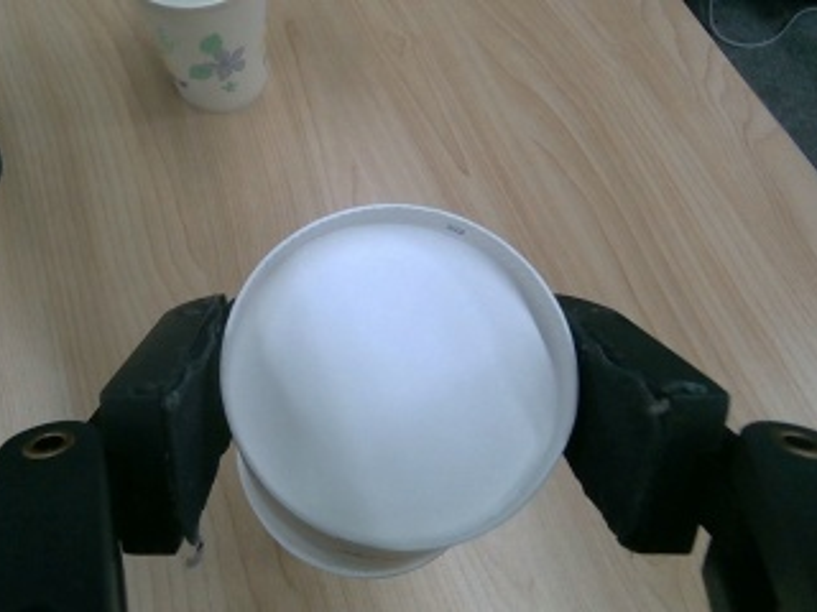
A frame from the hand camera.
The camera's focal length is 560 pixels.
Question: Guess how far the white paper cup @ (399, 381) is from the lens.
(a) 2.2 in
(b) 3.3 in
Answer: (b) 3.3 in

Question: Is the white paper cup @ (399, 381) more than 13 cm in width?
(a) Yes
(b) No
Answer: (b) No

